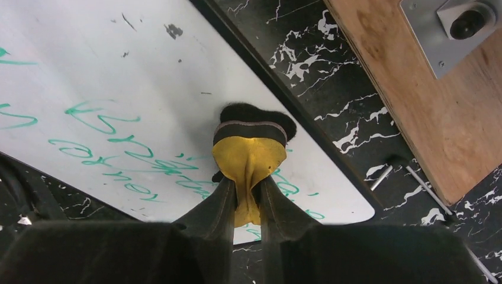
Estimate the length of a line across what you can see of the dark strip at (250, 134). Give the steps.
Physical size ≈ 3.4 cm
Opposite edges: (215, 134), (285, 135)
Size in the image = √((285 - 215)² + (135 - 134)²) = 70 px
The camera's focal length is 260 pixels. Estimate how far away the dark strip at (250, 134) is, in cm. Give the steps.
Distance = focal length × physical size / size in the image = 260 × 3.4 / 70 = 12.6 cm
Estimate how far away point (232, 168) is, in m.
0.12
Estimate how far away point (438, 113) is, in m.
0.31
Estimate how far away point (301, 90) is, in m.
0.28
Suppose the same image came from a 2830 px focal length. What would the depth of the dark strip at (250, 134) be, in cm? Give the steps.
Distance = focal length × physical size / size in the image = 2830 × 3.4 / 70 = 137.5 cm
